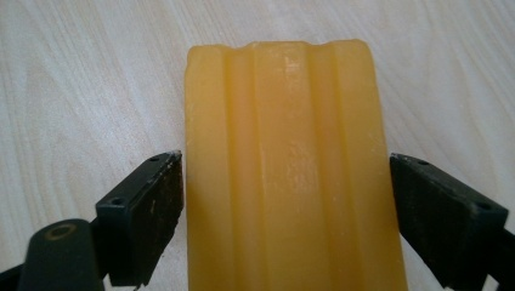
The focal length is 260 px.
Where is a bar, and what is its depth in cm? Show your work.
Pixel: (286, 159)
Endpoints: (185, 168), (389, 165)
Apparent span = sqrt((389 - 185)^2 + (168 - 165)^2) = 204 px
Real span: about 6.4 cm
Distance from the camera = focal length * real span / apparent span = 260 * 6.4 / 204 = 8.2 cm
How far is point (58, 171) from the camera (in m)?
0.116
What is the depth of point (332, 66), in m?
0.101
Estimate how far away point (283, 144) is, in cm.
8.0
